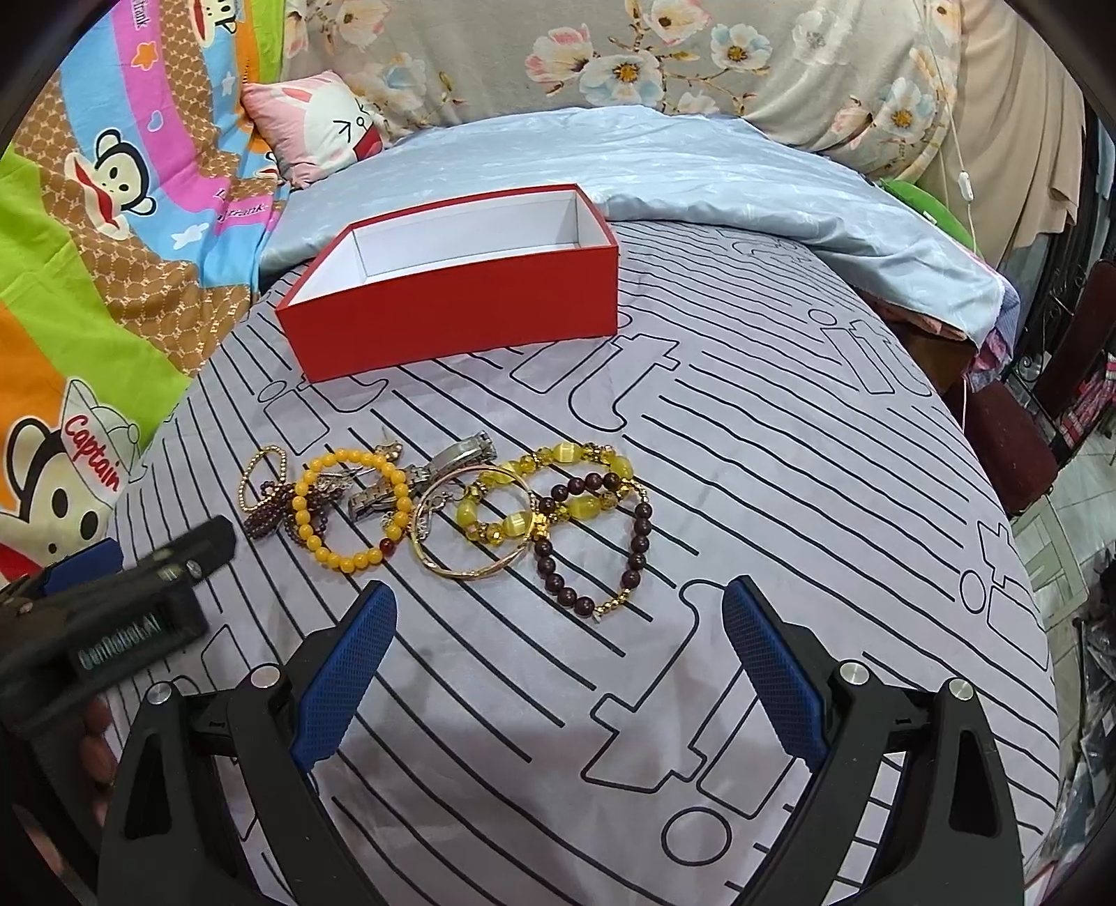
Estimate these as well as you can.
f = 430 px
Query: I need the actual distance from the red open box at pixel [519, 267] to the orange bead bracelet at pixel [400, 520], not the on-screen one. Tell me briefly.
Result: Just about 158 mm.
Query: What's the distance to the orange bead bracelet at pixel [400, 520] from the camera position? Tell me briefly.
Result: Depth: 196 mm.
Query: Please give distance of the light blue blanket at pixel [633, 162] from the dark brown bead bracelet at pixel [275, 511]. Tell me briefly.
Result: Around 644 mm, point to point.
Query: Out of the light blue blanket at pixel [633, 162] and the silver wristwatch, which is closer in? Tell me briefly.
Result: The silver wristwatch is the nearer one.
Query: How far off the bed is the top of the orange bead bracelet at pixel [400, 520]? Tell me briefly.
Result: Its top is 22 mm up.
